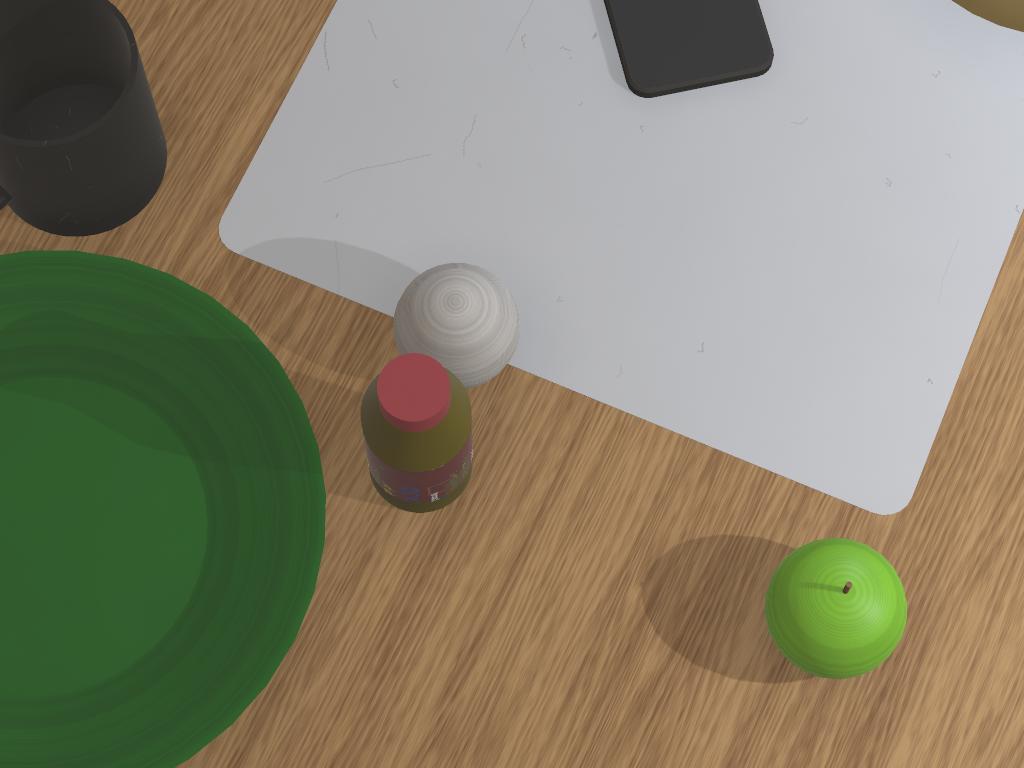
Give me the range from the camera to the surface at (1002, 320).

around 1006 millimetres

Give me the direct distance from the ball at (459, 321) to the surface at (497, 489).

around 83 millimetres

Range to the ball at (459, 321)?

around 943 millimetres

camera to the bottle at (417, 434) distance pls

around 897 millimetres

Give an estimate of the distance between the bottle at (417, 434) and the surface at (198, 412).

around 131 millimetres

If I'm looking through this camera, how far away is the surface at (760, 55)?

around 1045 millimetres

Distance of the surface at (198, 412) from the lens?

around 978 millimetres

